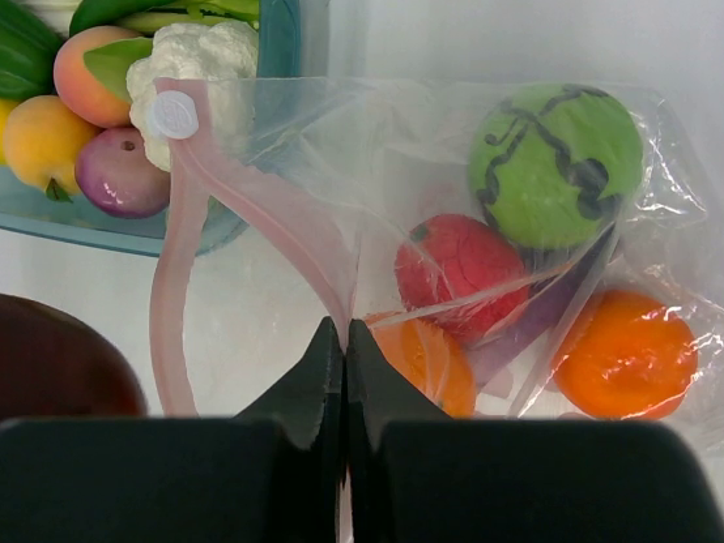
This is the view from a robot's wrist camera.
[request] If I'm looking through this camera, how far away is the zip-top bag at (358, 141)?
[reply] 14.5 inches.
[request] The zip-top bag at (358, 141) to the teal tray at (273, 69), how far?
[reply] 3.3 inches.
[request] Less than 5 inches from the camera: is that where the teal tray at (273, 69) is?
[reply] Nope.
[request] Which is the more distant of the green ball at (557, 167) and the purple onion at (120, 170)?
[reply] The purple onion.
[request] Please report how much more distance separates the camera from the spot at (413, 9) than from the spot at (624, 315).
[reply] 2.7 inches.
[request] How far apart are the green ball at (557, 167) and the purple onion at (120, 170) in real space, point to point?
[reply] 11.7 inches.
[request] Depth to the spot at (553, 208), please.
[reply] 10.1 inches.
